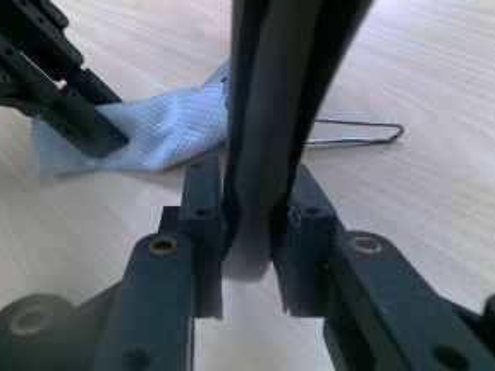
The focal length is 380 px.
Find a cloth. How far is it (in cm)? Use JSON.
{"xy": [172, 124], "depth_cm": 19.5}
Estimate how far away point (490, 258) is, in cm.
14.9
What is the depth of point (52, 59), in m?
0.194
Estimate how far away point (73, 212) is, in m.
0.198
